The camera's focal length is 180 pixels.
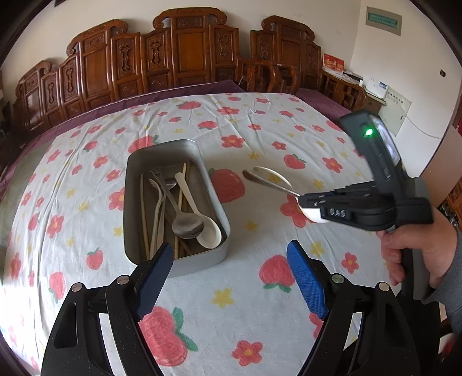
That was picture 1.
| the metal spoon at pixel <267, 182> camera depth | 12.3 inches |
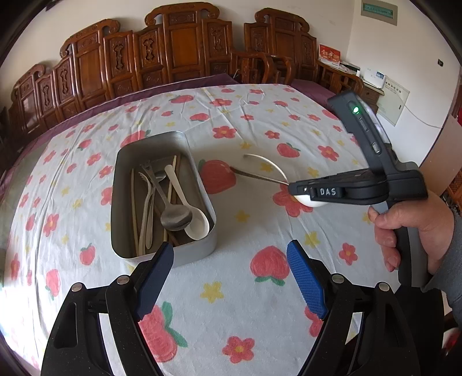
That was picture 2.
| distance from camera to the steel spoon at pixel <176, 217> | 8.4 inches |
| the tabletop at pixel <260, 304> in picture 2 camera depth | 6.9 inches |
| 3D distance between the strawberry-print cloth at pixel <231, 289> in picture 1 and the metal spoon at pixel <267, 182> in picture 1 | 7.6 inches |
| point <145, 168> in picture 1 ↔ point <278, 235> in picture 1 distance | 10.1 inches |
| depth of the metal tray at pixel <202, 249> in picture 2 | 7.3 inches |
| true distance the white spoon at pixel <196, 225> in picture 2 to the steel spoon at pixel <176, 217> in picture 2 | 1.1 inches |
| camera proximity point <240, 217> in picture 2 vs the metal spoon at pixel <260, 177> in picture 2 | point <240, 217> in picture 2 |
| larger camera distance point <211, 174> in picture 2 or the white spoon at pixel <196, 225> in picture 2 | point <211, 174> in picture 2 |
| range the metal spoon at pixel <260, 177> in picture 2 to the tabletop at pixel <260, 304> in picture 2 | 7.7 inches |
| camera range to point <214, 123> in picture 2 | 15.9 inches |
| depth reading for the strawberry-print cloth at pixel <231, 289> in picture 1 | 7.7 inches |
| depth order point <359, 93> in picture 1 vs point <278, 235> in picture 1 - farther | point <359, 93> in picture 1 |
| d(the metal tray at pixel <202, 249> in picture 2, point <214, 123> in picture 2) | 12.6 inches |
